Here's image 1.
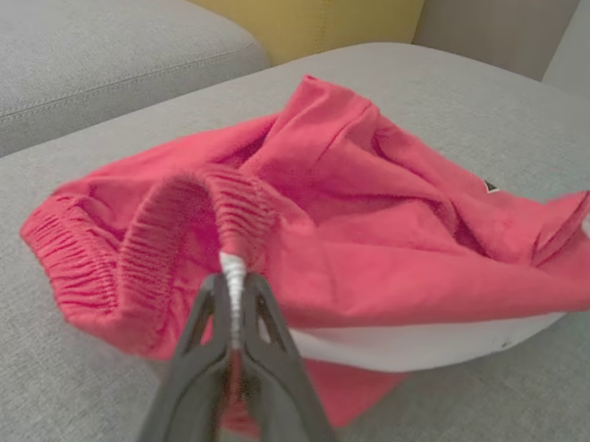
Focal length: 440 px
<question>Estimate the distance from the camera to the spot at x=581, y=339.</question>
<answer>0.238 meters.</answer>
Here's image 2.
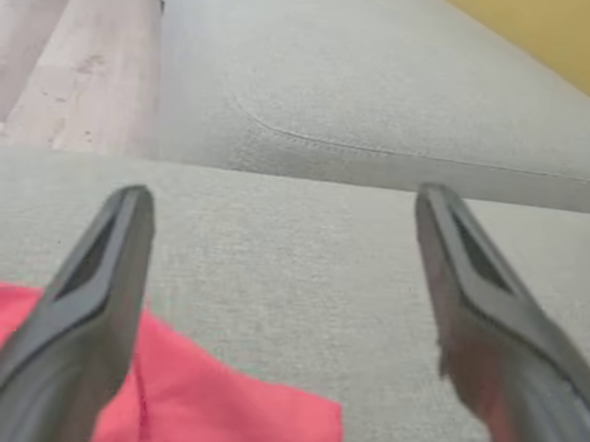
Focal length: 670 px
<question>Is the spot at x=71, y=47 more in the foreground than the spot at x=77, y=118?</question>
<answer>No.</answer>
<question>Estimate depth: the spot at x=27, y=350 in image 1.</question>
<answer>0.169 meters.</answer>
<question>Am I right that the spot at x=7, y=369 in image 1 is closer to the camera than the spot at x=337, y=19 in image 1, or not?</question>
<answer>Yes.</answer>
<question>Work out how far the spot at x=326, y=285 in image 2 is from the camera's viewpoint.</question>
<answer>0.316 meters.</answer>
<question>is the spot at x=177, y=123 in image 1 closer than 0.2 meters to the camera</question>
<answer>No.</answer>
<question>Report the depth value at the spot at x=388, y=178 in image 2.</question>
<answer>0.611 meters.</answer>
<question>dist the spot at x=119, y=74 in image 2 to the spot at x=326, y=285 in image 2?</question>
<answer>1.249 meters.</answer>
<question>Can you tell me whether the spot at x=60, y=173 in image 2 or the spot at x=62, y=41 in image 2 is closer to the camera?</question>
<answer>The spot at x=60, y=173 in image 2.</answer>
